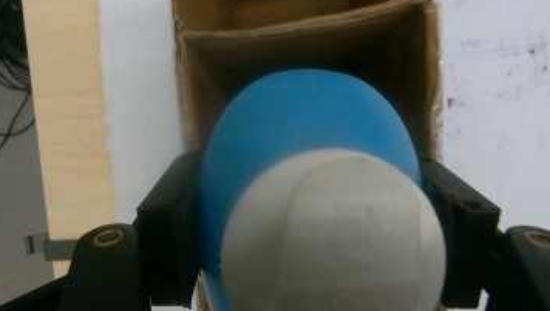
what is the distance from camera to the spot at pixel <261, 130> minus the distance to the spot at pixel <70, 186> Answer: -254mm
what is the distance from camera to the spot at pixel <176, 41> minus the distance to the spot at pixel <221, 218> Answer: 51mm
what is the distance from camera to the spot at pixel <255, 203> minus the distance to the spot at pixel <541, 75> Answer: -215mm
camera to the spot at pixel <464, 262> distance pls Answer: 73mm
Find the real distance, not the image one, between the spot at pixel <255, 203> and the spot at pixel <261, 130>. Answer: 23mm
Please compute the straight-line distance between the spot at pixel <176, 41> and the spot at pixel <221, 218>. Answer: 82mm
